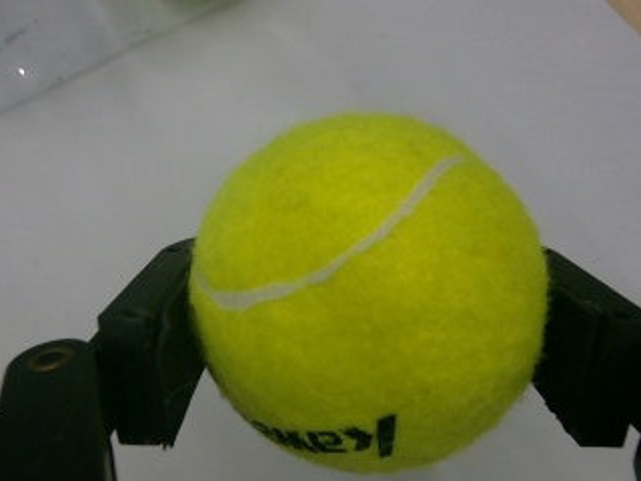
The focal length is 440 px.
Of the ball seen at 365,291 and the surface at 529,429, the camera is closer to the ball seen at 365,291.
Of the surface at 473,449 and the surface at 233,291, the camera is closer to the surface at 233,291.
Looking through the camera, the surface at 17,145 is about 19 cm away.
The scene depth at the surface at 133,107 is 20 cm.
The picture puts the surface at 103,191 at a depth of 19 cm.
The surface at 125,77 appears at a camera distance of 20 cm.
